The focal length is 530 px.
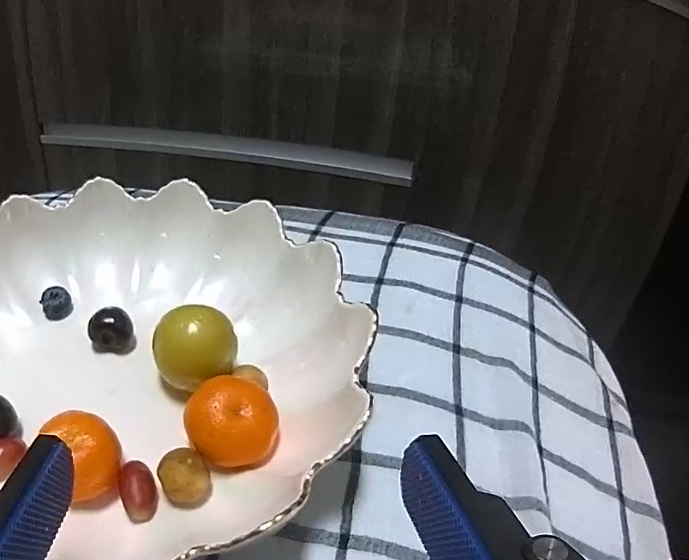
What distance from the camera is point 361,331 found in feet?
0.893

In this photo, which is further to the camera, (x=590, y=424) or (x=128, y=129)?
(x=128, y=129)

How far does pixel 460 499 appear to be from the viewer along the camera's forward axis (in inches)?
3.65

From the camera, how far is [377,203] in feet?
2.526

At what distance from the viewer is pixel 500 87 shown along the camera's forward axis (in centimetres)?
65.0

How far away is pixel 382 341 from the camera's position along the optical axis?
1.176 ft

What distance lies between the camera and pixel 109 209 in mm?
349

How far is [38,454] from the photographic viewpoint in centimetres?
9.1

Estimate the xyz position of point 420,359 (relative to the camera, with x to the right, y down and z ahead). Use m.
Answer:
(0.051, 0.052, 0.347)

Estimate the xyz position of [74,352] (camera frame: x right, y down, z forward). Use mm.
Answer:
(-168, 46, 298)

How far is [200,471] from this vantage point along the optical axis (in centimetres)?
22.9

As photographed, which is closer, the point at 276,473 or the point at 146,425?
the point at 276,473

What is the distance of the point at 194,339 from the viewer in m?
0.270

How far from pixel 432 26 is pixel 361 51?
100 mm

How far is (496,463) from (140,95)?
26.64 inches

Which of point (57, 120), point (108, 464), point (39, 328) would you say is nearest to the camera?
point (108, 464)

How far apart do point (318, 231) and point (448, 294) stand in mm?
124

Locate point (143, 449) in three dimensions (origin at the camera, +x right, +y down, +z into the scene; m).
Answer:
(-0.103, 0.090, 0.254)

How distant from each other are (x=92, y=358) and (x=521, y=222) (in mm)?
643

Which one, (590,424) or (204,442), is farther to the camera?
(590,424)

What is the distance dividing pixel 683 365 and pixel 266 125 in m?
0.675

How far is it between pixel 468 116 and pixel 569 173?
17.3 cm

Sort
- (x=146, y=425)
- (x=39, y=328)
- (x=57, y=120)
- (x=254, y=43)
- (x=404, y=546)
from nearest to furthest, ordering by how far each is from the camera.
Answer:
1. (x=404, y=546)
2. (x=146, y=425)
3. (x=39, y=328)
4. (x=254, y=43)
5. (x=57, y=120)
